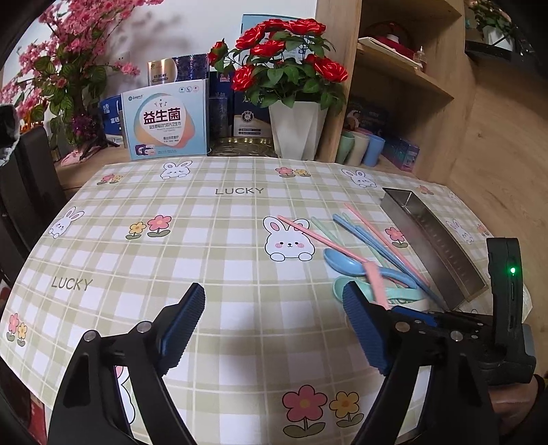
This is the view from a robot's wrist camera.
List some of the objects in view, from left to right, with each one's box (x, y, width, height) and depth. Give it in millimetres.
- light blue cardboard box: [122, 79, 87, 81], 502 mm
- potted red flower: [209, 19, 139, 141], 338 mm
- pink chopstick: [278, 215, 112, 95], 236 mm
- green chopstick: [310, 213, 93, 75], 332 mm
- blue plastic spoon: [324, 248, 94, 41], 269 mm
- blue chopstick: [333, 214, 114, 95], 325 mm
- beige plastic cup: [344, 131, 26, 36], 617 mm
- blue plastic cup: [363, 134, 22, 33], 602 mm
- metal rectangular tray: [381, 188, 107, 122], 357 mm

